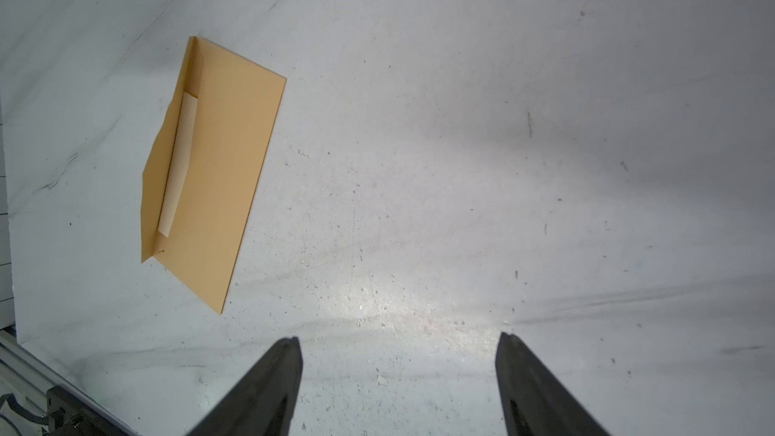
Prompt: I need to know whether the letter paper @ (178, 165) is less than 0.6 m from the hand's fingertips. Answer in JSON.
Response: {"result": true}

